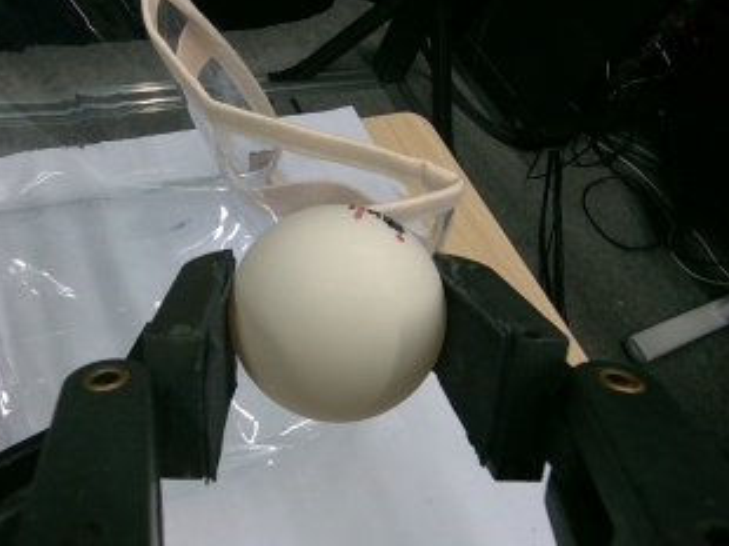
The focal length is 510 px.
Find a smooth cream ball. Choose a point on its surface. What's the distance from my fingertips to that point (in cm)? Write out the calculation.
Where the fingertips would meet: at (331, 292), depth ≈ 11.2 cm
Smooth cream ball: at (337, 290), depth ≈ 8.1 cm
Forward = object depth - fingertip depth = 8.1 - 11.2 = -3.1 cm
Right of the fingertips ≈ -0.1 cm
Down from the fingertips ≈ -0.2 cm
Distance = √(forward² + right² + down²) = √((-3.1)² + (-0.1)² + (-0.2)²) = 3.1 cm
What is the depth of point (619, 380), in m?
0.067
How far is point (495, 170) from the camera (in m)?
1.431
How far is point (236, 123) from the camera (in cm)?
19.4
